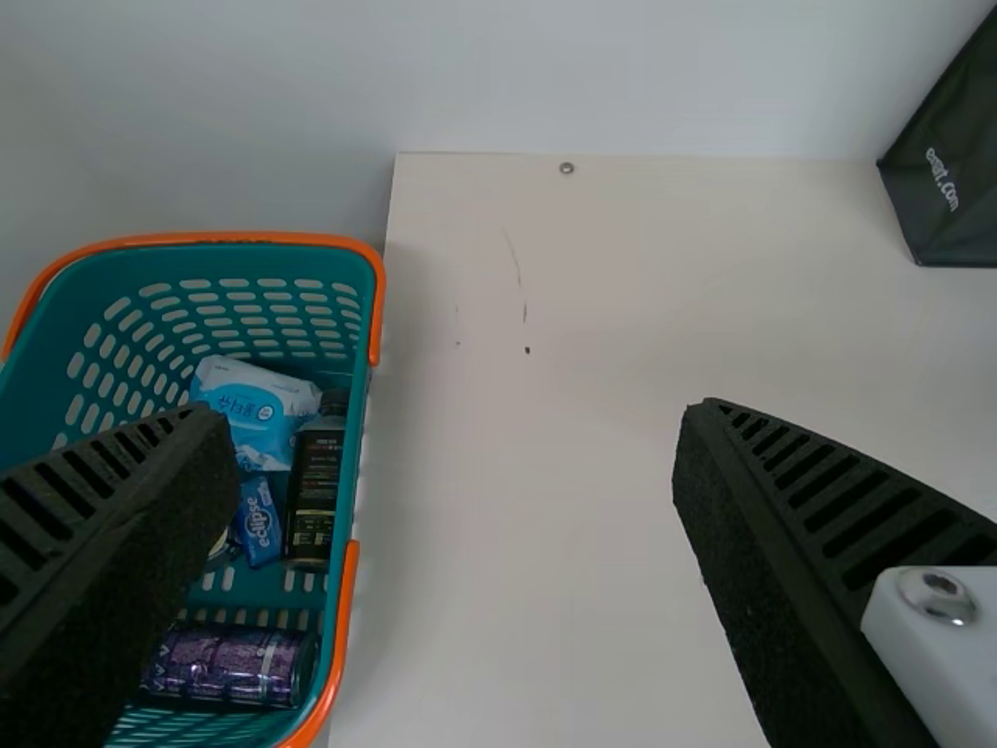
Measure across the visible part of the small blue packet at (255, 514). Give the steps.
Physical size ≈ 7.8 cm
Edges: (247, 480), (267, 562)
Size in pixels = √((267 - 247)² + (562 - 480)²) = 84 px
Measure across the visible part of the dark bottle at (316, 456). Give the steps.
Physical size ≈ 16.3 cm
Edges: (303, 566), (325, 391)
Size in pixels = √((325 - 303)² + (566 - 391)²) = 176 px
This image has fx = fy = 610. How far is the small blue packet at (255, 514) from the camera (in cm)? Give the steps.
Distance = focal length · physical size / size in pixels = 610 · 7.8 / 84 = 56.6 cm
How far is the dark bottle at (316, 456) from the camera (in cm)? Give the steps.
Distance = focal length · physical size / size in pixels = 610 · 16.3 / 176 = 56.5 cm
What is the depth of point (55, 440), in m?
0.457
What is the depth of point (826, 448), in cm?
9.2
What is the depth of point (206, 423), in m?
0.102
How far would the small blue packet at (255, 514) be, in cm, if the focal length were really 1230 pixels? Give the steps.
Distance = focal length · physical size / size in pixels = 1230 · 7.8 / 84 = 114.2 cm
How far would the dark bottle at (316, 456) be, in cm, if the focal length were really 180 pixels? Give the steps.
Distance = focal length · physical size / size in pixels = 180 · 16.3 / 176 = 16.7 cm
